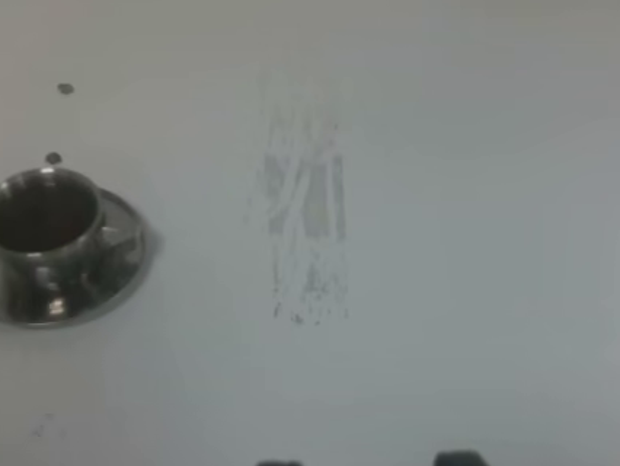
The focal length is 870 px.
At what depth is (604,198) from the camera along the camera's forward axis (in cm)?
49.4

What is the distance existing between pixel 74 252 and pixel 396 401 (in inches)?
6.54

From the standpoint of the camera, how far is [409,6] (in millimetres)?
615

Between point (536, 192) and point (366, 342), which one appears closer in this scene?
point (366, 342)

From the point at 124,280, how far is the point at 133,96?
152 mm

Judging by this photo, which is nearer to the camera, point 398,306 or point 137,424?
point 137,424

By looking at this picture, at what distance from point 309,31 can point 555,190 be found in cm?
20.2

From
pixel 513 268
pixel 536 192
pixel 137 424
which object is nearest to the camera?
pixel 137 424

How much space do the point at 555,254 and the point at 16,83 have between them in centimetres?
33.9

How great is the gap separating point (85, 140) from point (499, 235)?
24.5 cm

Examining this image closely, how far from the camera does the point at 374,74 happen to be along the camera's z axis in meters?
0.56

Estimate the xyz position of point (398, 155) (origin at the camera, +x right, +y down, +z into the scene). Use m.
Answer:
(0.052, -0.046, 0.516)

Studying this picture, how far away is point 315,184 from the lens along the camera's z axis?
49.8 cm

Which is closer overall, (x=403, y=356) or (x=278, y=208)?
(x=403, y=356)

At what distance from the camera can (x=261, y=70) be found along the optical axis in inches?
22.30

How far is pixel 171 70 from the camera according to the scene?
56.4 centimetres

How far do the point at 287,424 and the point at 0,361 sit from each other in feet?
0.46

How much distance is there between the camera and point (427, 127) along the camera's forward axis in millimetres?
532

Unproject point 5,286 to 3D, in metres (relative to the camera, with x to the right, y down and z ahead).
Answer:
(-0.148, 0.026, 0.430)

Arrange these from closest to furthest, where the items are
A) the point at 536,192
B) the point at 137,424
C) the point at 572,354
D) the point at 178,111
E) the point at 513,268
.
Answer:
the point at 137,424
the point at 572,354
the point at 513,268
the point at 536,192
the point at 178,111

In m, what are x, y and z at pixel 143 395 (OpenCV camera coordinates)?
(-0.077, 0.075, 0.405)

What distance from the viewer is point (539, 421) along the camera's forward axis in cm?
39.8

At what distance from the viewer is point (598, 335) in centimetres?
43.1
